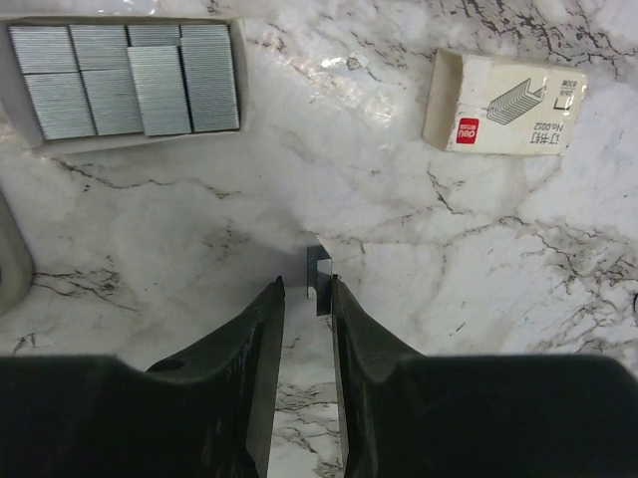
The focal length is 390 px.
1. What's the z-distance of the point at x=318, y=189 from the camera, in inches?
roughly 5.5 inches
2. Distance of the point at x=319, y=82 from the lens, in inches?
roughly 4.9 inches
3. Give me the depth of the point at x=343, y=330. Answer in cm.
roughly 10.0 centimeters
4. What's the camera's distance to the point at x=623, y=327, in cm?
roughly 25.0 centimeters
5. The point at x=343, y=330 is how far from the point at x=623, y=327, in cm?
roughly 24.4 centimeters
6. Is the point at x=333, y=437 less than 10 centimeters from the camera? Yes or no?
no
